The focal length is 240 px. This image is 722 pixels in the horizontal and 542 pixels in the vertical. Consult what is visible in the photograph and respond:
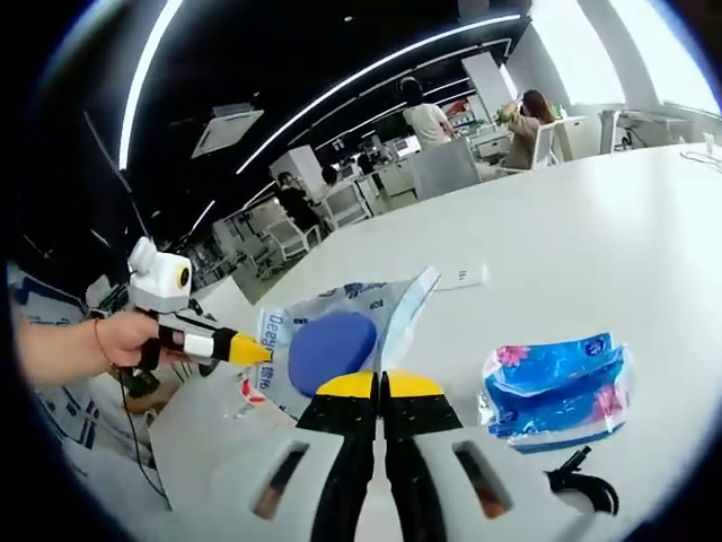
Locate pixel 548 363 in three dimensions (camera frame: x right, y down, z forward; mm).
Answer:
(164, 95, 165)

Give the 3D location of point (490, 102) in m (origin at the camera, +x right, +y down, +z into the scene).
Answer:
(2.614, -3.623, 4.005)

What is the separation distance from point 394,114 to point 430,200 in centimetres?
263.8

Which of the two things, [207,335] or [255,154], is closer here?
[207,335]

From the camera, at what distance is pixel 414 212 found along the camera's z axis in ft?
2.78

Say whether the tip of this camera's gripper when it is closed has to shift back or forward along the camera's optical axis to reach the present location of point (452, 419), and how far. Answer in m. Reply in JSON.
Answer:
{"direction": "back", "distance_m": 0.064}

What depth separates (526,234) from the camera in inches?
15.15

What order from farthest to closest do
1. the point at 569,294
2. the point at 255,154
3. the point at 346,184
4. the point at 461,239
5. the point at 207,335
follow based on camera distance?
the point at 255,154
the point at 346,184
the point at 461,239
the point at 569,294
the point at 207,335

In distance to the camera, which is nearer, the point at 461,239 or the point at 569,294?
the point at 569,294

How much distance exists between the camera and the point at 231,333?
218 millimetres

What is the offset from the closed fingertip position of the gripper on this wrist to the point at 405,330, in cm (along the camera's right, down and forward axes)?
(0.6, -1.7, 0.2)

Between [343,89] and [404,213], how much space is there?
4.56 metres

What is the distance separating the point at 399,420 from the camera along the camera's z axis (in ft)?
0.22

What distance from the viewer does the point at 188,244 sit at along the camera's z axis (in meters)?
4.45

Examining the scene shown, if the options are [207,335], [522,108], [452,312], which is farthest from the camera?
[522,108]

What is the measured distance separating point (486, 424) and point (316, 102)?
15.426 feet

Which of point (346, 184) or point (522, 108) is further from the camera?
point (346, 184)

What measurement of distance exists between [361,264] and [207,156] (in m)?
4.46

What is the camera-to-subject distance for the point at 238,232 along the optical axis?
487.8 centimetres

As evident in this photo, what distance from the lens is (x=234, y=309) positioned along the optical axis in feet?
6.07

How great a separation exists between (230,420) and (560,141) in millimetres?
3775

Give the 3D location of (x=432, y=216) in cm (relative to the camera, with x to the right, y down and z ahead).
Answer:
(18.2, -14.5, 72.1)

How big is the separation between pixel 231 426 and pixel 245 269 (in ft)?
16.60

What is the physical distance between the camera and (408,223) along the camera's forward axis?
0.77 meters

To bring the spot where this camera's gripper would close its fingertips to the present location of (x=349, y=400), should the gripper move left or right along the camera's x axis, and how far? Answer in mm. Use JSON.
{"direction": "left", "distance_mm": 21}

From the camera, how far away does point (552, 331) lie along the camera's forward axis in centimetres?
20.1

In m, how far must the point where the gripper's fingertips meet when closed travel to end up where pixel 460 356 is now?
0.16
